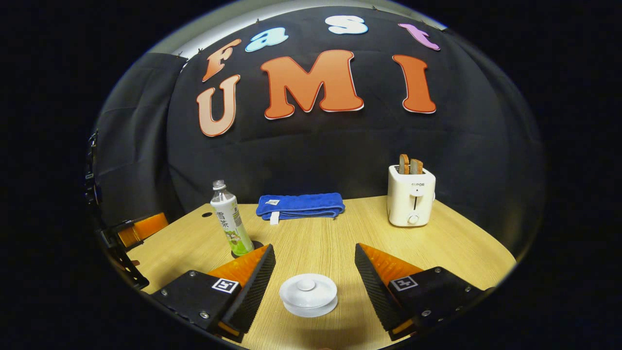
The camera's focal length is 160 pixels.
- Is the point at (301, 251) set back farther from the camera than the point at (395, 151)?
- Nope.
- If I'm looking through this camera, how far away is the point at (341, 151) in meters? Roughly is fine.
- Roughly 0.62 m.
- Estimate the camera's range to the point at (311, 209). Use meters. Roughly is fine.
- Roughly 0.58 m.
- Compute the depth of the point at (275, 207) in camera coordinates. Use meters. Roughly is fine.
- Roughly 0.64 m.
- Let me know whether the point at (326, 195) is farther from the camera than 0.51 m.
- Yep.
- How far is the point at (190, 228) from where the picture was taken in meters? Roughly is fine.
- Roughly 0.47 m.
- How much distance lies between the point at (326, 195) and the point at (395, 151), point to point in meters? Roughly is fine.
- Roughly 0.38 m.
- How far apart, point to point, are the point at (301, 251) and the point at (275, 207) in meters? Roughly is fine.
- Roughly 0.30 m.
